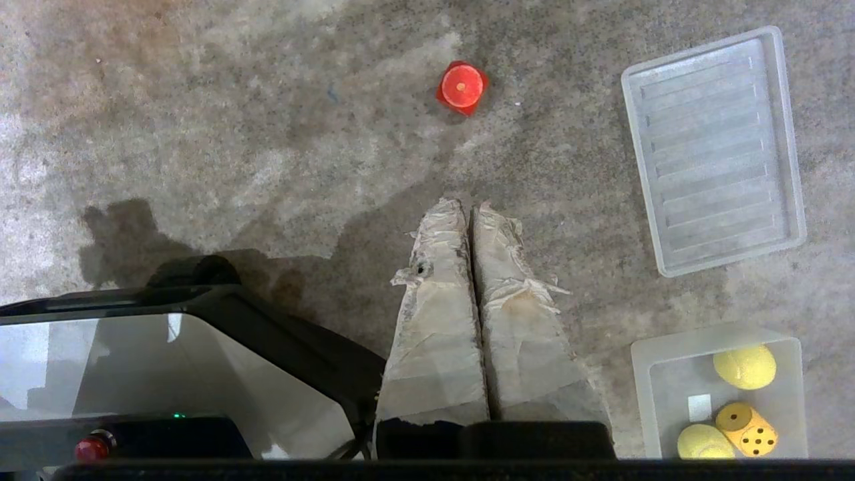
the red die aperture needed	5 centimetres
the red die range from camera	49 centimetres
